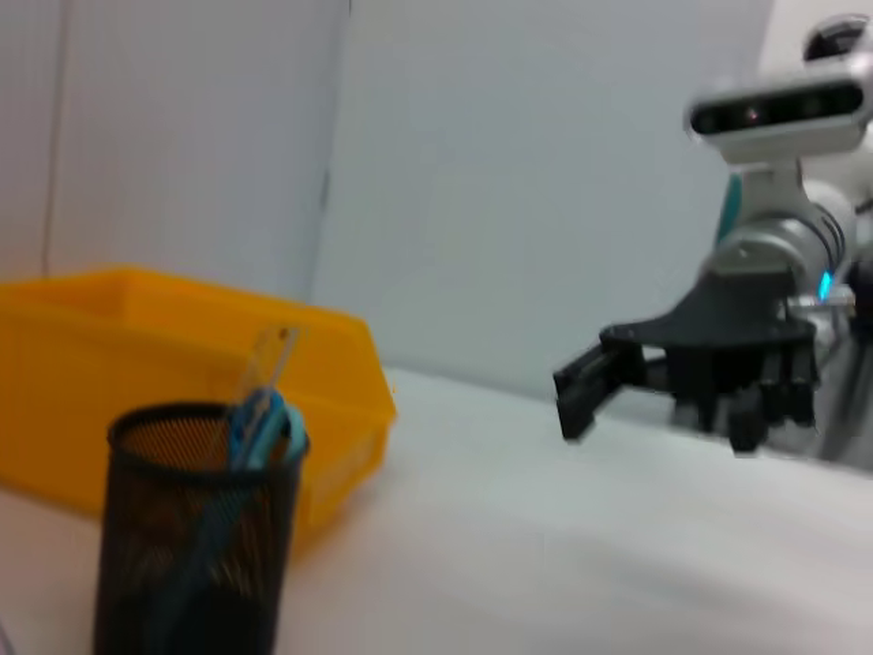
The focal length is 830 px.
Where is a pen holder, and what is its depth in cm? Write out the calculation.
Pixel: (173, 597)
Edges: (104, 525), (290, 539)
Size in pixels = √((290 − 104)² + (539 − 525)²) = 187 px
True size ≈ 7.5 cm
Depth = focal length × true size ÷ size in pixels = 830 × 7.5 ÷ 187 = 33.3 cm
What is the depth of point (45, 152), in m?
0.500
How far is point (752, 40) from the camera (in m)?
0.750
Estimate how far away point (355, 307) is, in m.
0.914
